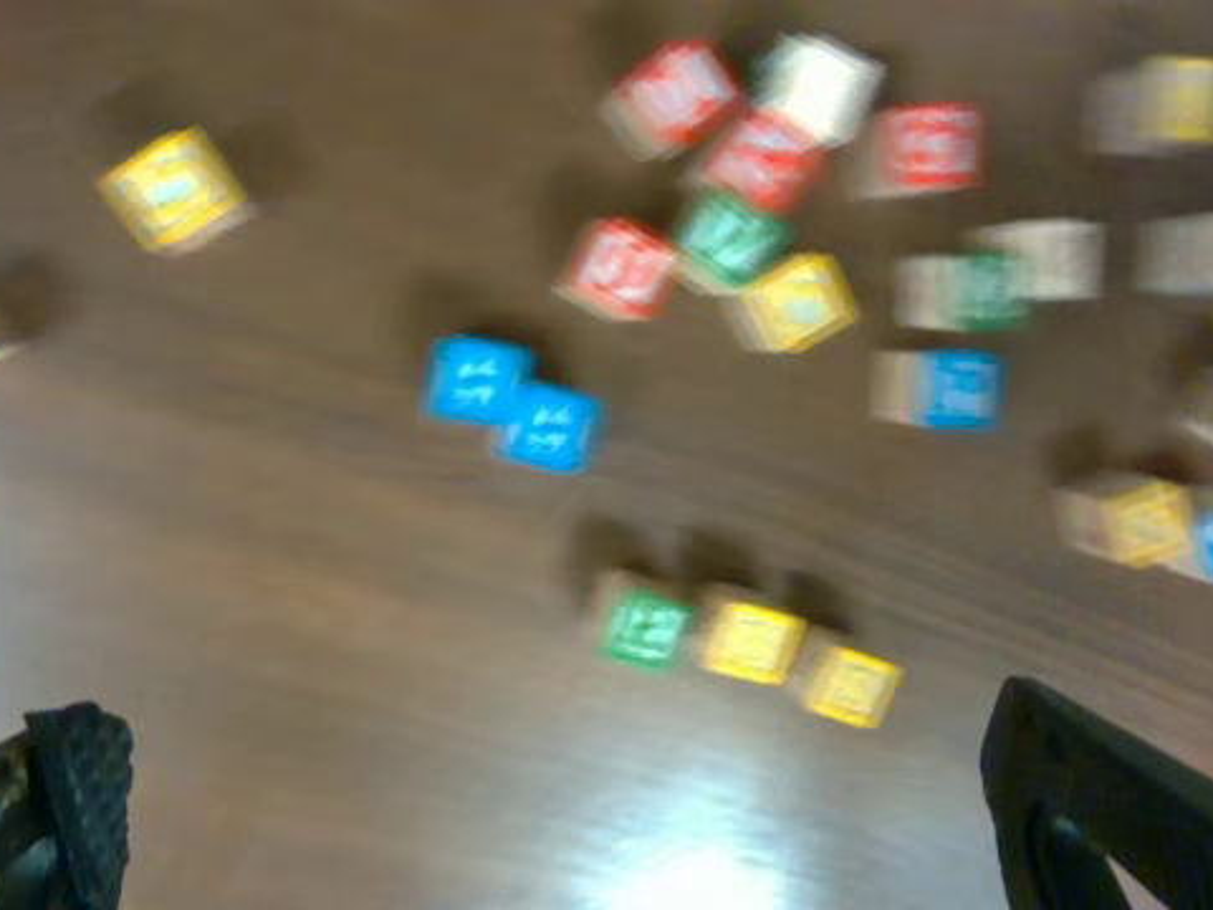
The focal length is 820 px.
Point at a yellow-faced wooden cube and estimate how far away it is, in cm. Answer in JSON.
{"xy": [797, 307], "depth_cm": 32.6}
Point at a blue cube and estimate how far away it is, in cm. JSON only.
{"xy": [476, 365], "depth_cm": 31.3}
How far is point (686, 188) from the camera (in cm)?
34.3
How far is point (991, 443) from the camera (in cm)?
37.8
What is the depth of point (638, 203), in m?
0.342
